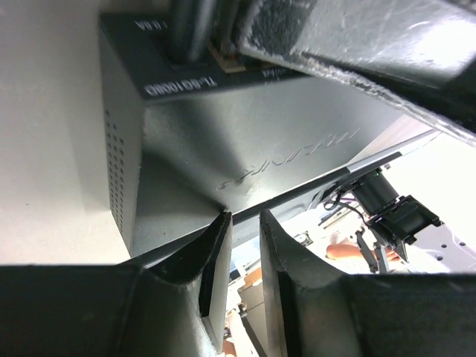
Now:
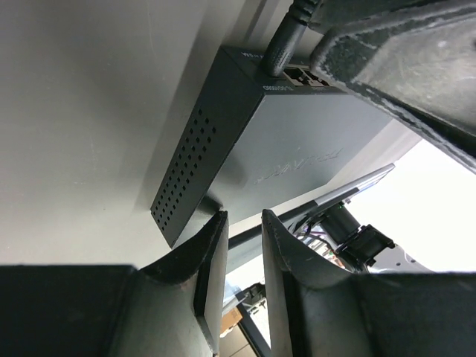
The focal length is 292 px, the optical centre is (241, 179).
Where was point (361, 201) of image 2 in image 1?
[404, 167]
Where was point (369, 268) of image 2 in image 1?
[407, 246]
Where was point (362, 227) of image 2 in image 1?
[401, 197]
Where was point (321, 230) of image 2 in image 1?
[353, 197]
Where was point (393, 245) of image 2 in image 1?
[439, 223]
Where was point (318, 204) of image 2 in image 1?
[351, 170]
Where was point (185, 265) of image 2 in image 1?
on the gripper
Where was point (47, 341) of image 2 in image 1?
on the gripper
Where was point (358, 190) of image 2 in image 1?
[400, 155]
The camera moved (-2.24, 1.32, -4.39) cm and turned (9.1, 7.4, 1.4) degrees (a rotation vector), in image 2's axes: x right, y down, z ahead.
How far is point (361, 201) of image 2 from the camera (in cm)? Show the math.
Same point in image 1: (404, 167)
Lens distortion: small
Without the rotation = (404, 167) rotated by (-9.1, -7.4, -1.4) degrees = (358, 210)
Parallax in y = 210 - 201 = 9 px, too small to triangulate
Depth ≈ 86.5 cm
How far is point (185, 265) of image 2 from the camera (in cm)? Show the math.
Same point in image 1: it moves with the camera, so can't triangulate
Depth ≈ 7.8 cm
